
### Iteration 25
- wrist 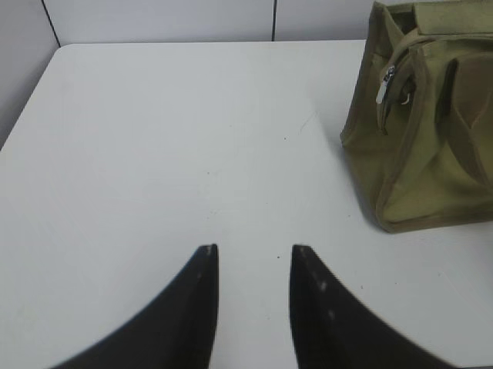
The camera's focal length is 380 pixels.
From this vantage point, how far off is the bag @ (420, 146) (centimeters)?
37.5 cm
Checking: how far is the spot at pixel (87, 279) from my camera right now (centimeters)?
38.9 cm

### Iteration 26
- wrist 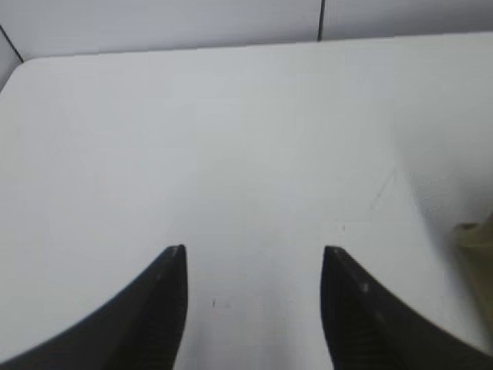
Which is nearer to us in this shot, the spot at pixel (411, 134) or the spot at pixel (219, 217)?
the spot at pixel (219, 217)
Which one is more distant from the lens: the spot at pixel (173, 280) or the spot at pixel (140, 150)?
the spot at pixel (140, 150)
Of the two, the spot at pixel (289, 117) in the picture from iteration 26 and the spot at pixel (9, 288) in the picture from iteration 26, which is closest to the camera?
the spot at pixel (9, 288) in the picture from iteration 26
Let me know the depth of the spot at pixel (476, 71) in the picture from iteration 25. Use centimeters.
32.2 cm
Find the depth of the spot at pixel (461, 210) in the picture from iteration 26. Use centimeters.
31.6 cm
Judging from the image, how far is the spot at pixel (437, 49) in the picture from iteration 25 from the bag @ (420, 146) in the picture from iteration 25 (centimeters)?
9.6 cm
